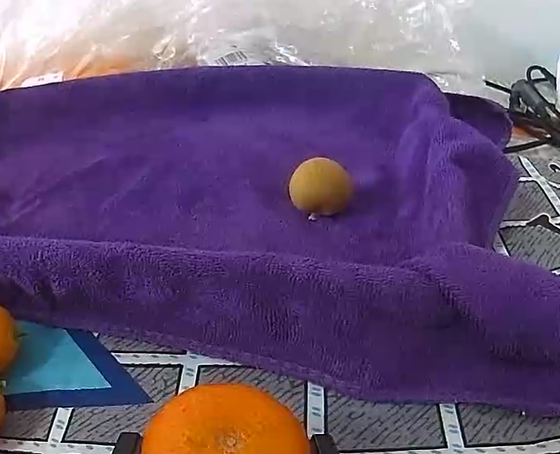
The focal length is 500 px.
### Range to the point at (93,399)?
152 mm.

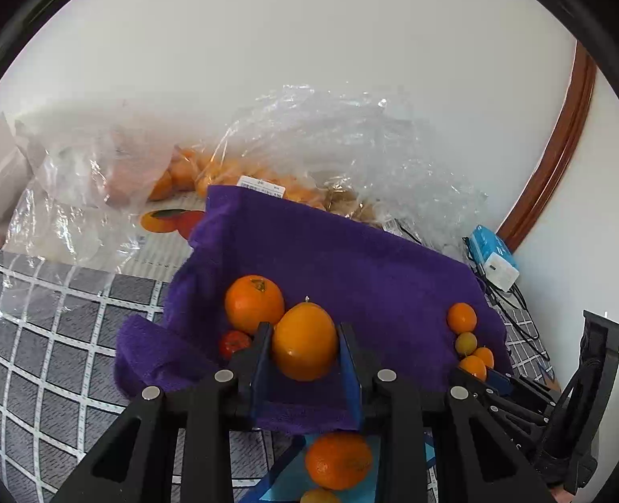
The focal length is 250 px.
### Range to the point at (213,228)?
188 mm.

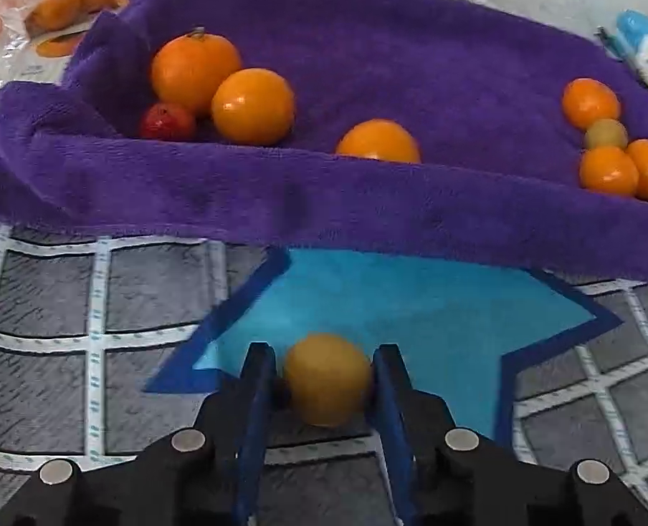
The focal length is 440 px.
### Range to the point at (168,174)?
129 mm.

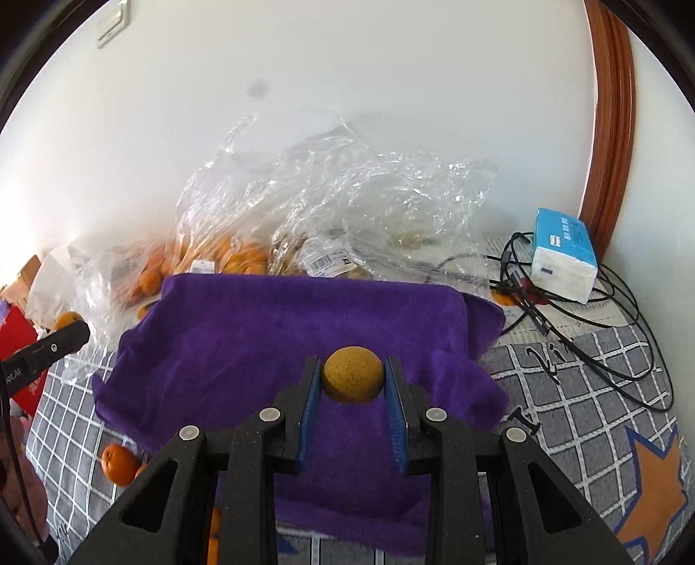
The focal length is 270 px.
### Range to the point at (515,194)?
341 mm.

